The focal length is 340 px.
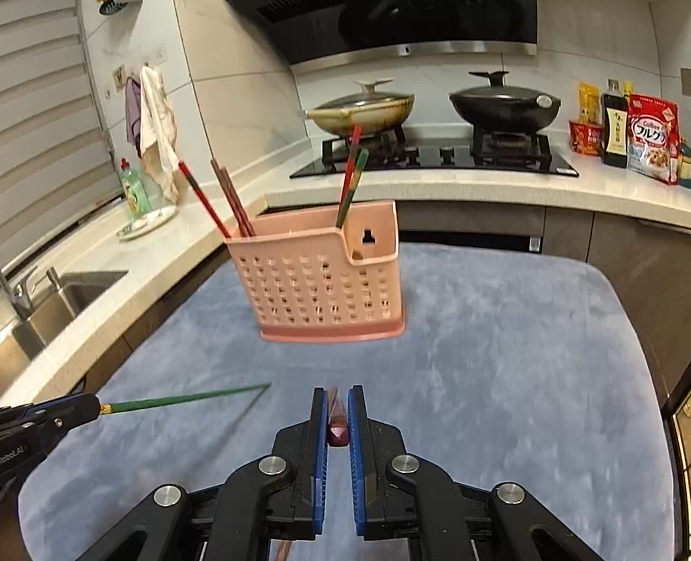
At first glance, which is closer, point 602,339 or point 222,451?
point 222,451

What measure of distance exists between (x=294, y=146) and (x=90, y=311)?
96.5 centimetres

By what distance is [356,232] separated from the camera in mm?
393

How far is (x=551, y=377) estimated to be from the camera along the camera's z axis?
298mm

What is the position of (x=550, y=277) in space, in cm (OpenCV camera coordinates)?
(30.7, -1.2, 44.5)

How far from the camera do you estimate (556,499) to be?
0.19 m

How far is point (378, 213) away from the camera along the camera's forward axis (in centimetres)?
37.3

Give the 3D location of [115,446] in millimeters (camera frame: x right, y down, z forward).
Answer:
(-276, 190, 300)

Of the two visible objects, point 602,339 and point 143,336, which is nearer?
point 602,339

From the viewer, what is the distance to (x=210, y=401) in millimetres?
349

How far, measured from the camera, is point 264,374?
37.8cm

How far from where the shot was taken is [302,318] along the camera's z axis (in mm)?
399

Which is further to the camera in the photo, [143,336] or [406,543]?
[143,336]

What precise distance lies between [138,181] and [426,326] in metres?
1.04

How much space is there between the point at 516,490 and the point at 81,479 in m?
0.44

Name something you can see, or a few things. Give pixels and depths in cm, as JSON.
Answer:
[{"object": "dark red chopstick", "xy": [338, 431], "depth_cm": 11.0}]

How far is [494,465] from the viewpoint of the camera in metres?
0.24

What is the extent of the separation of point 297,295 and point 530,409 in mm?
276
